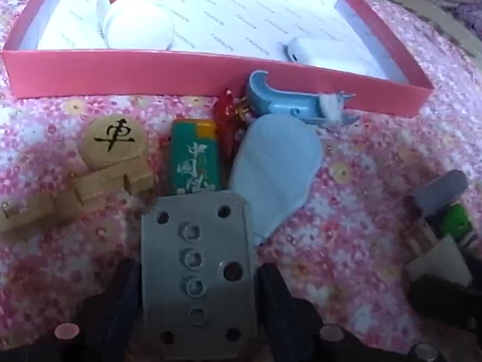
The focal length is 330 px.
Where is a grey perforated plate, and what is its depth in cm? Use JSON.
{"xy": [196, 275], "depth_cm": 11.1}
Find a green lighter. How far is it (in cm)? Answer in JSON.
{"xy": [194, 162], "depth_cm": 14.6}
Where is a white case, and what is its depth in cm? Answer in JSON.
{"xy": [322, 51], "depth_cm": 19.8}
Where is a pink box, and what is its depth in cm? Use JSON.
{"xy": [209, 76], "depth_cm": 16.7}
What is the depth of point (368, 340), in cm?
12.0
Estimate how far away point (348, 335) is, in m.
0.073
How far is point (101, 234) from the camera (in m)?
0.131
